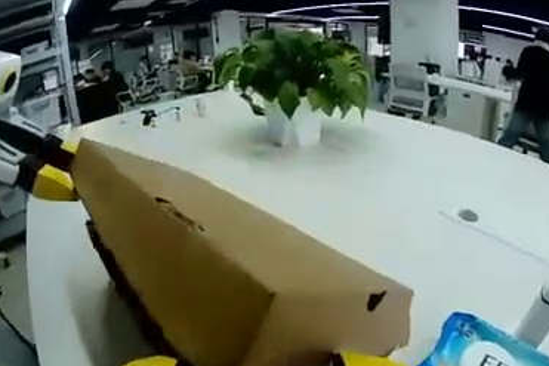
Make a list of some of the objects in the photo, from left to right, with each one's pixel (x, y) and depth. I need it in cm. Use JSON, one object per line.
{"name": "white office chair", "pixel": [145, 89], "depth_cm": 566.8}
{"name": "white office chair", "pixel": [184, 83], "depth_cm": 556.1}
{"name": "green potted plant", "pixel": [289, 79], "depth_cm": 61.6}
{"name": "white office chair", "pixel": [409, 89], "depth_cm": 283.6}

